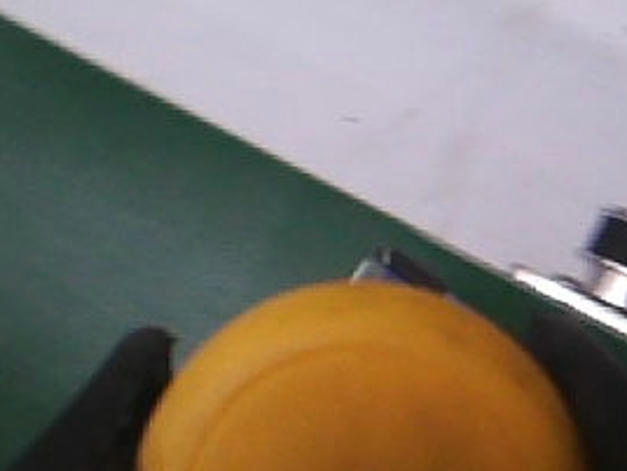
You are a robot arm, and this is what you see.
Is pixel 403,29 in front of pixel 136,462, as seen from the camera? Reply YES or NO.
NO

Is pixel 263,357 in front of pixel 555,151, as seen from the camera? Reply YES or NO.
YES

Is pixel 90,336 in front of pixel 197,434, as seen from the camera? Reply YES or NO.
NO

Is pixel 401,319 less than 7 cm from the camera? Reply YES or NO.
NO

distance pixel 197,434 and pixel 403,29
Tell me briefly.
roughly 23.9 cm

